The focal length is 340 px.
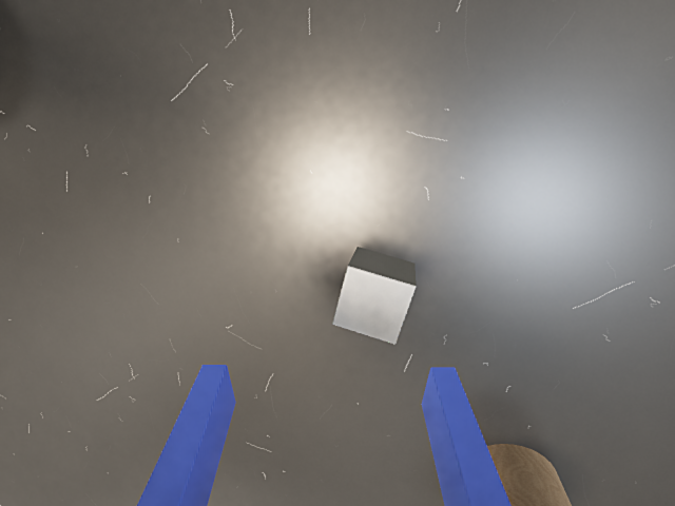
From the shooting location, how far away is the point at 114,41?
17.0 centimetres

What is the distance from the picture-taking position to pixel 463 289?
17.3 centimetres

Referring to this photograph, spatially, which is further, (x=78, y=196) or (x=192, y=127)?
(x=78, y=196)

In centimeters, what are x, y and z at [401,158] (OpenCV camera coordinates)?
(3.0, -4.5, 16.0)

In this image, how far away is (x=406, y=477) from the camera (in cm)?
21.8

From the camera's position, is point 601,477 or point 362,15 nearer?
point 362,15

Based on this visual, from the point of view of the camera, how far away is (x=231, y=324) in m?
0.208

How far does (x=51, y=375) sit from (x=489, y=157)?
33.1 centimetres

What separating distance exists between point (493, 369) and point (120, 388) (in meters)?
0.250

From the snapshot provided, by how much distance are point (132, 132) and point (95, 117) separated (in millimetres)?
23

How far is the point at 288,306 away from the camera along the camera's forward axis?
0.197 meters

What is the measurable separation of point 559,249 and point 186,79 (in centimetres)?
19.8

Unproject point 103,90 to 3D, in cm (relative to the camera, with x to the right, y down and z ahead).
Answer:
(-12.3, -8.6, 17.9)

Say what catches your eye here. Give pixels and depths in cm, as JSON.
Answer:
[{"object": "cube", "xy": [375, 295], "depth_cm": 15.0}]

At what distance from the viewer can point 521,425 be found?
0.190 meters

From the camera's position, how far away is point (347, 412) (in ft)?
0.694

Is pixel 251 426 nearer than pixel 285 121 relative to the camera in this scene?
No

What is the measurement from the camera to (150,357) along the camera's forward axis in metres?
0.230
